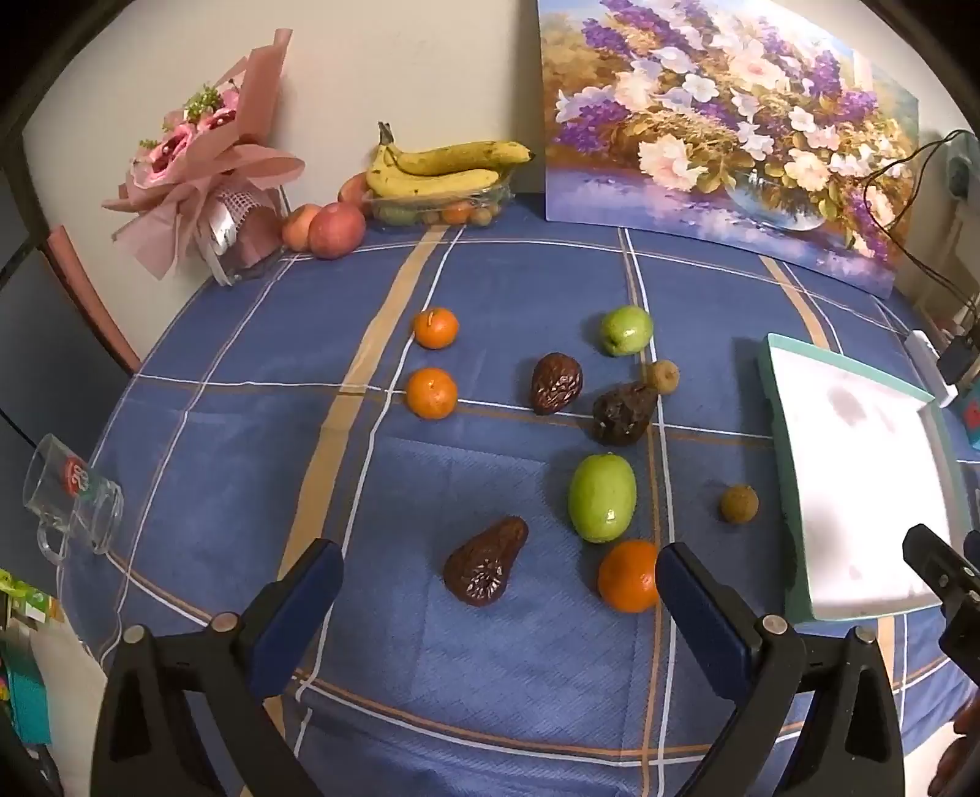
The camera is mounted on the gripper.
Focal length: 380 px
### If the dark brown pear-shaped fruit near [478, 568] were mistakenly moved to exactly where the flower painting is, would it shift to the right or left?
right

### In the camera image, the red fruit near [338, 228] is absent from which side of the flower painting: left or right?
right

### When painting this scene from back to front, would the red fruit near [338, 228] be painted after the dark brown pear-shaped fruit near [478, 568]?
no

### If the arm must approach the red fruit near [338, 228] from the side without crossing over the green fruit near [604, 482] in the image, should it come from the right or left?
left

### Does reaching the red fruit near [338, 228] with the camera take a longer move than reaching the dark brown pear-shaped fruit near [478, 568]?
yes

